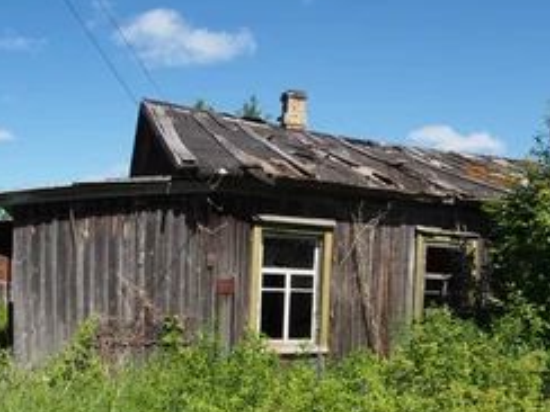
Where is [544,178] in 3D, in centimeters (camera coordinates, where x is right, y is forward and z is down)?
(383, 1111, -39)

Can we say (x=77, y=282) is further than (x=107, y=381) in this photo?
Yes

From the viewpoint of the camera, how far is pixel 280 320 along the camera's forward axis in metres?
10.4

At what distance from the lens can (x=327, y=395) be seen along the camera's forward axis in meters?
6.74

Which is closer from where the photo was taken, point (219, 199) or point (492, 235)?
point (219, 199)

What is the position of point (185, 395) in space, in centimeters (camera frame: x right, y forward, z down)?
(-81, 733, 174)

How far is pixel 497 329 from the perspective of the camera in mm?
10173

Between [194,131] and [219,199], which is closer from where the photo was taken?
[219,199]

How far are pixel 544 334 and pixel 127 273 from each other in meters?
5.45

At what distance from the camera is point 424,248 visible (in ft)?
38.4

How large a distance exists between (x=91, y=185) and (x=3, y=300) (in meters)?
12.2

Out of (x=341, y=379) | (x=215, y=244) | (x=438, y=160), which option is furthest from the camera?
(x=438, y=160)

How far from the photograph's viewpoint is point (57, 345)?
1020cm

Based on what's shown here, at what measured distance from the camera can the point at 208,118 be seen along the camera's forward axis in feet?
44.6

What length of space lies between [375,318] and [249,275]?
6.96ft

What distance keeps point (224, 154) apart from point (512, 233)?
4214 millimetres

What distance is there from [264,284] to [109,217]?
80.8 inches

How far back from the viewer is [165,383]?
7.92 m

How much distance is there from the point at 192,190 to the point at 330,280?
2.25 m

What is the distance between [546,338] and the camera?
10.3m

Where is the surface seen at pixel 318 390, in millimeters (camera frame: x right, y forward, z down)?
(386, 6894, 1621)

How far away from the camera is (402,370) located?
834cm

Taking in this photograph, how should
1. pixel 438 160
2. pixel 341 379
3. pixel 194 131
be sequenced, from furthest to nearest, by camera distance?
pixel 438 160 > pixel 194 131 > pixel 341 379
